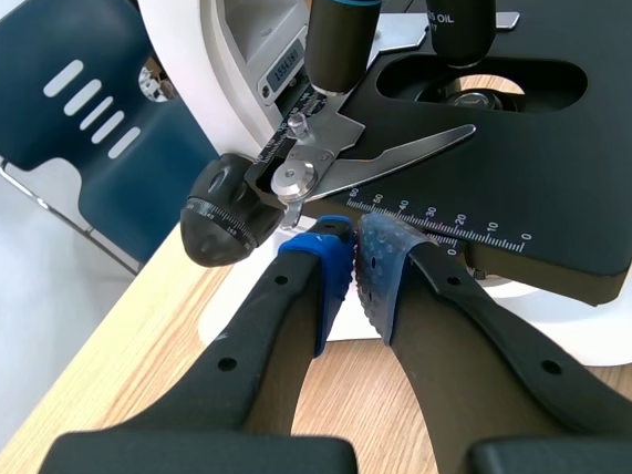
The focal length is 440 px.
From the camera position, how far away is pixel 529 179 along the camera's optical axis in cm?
13.5

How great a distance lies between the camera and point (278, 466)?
0.043m

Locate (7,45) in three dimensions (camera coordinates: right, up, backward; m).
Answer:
(-0.621, 0.385, -0.869)

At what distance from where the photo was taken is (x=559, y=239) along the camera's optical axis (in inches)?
4.77

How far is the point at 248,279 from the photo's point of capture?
30.8 cm

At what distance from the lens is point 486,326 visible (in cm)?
7.8

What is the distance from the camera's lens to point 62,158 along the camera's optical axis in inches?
40.52

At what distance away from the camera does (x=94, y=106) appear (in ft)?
3.434

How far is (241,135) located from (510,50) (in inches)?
5.14

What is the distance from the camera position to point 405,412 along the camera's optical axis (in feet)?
0.913

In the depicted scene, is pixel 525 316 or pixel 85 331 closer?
pixel 525 316

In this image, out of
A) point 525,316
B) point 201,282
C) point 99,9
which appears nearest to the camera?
point 525,316

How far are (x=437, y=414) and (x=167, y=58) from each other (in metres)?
0.187

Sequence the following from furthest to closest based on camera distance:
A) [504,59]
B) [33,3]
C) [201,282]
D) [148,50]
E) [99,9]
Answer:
[148,50] > [99,9] > [33,3] > [201,282] > [504,59]

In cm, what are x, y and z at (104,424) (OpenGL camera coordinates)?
(-17.4, -15.5, -35.5)

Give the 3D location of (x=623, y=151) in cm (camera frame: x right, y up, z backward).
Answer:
(9.2, 2.6, -12.9)

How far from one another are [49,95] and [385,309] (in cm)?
107.8

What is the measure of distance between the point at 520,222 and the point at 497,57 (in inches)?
3.11

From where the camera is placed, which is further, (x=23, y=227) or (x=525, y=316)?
(x=23, y=227)

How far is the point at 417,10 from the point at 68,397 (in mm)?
410

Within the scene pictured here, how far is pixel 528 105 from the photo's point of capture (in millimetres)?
168

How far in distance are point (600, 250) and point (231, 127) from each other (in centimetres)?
17.3

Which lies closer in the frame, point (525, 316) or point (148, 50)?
point (525, 316)
